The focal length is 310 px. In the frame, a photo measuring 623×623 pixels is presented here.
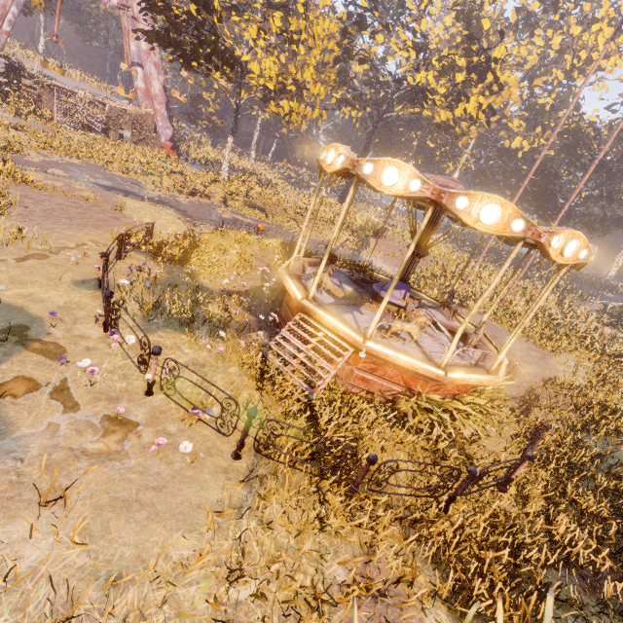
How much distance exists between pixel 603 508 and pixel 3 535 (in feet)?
34.9

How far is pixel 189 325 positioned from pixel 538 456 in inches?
381

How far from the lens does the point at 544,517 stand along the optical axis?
22.5 feet

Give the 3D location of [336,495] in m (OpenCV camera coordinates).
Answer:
(0.42, 3.09, 5.22)

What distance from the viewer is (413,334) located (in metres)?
7.95

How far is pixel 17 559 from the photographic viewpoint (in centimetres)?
309

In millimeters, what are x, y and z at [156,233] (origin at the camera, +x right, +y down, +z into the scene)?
(-6328, -3194, 12695)

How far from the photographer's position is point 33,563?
10.6ft

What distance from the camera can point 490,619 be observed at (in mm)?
3980

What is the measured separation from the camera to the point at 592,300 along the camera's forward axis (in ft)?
120

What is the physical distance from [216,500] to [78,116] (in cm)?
3604

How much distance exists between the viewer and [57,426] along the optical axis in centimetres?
459

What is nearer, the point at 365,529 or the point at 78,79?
the point at 365,529

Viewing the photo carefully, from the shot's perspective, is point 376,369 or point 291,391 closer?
point 291,391

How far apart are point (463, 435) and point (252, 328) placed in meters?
6.55

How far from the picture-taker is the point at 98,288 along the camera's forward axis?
790cm

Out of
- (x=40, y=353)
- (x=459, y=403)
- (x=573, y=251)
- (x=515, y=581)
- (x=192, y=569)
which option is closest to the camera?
(x=192, y=569)

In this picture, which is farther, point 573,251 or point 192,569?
point 573,251

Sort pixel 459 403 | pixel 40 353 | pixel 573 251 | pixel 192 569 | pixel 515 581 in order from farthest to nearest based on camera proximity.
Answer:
pixel 459 403
pixel 573 251
pixel 40 353
pixel 515 581
pixel 192 569

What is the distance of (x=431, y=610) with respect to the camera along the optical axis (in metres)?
4.16

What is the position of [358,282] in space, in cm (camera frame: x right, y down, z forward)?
(185, -113, 1221)

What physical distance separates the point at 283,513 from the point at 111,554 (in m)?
2.11

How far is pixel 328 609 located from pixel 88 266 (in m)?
9.43
